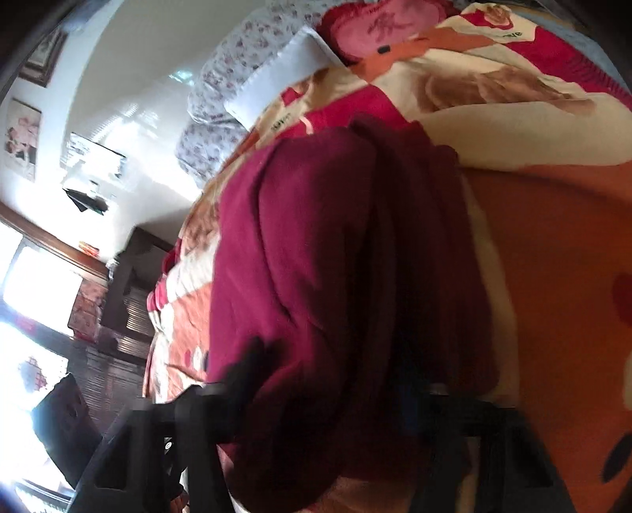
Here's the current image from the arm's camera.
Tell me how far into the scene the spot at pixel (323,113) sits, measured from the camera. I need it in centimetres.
31.1 cm

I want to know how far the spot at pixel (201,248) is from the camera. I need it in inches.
14.6 in

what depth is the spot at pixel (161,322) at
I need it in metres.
0.516 m

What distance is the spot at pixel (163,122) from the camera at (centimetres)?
91.8 cm

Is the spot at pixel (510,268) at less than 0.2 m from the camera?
Yes

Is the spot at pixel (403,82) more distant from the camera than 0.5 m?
No

